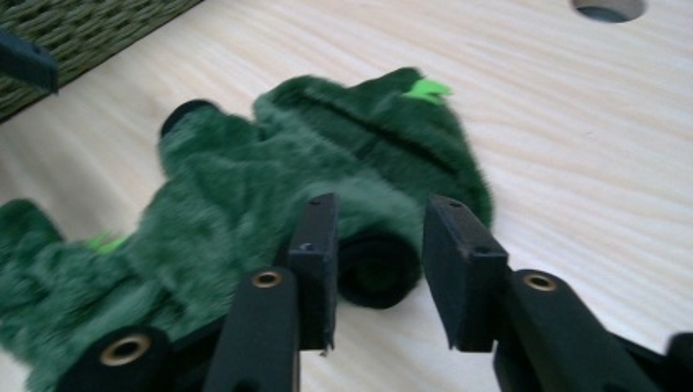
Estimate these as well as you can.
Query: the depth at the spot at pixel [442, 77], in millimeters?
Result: ~244 millimeters
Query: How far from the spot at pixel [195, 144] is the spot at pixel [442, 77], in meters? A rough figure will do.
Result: ~0.17 meters
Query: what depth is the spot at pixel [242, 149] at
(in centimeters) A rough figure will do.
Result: ~18 centimeters
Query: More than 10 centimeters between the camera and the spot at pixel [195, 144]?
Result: yes
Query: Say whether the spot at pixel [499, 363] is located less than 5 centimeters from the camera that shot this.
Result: no
